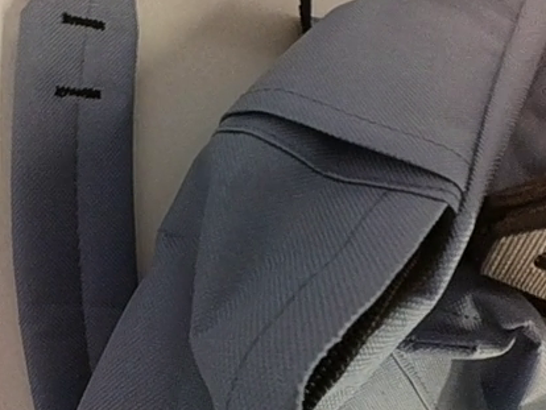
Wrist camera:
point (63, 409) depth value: 135 millimetres.
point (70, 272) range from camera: 139 millimetres.
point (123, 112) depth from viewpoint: 151 millimetres.
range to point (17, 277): 130 millimetres.
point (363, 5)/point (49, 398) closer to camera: Point (49, 398).
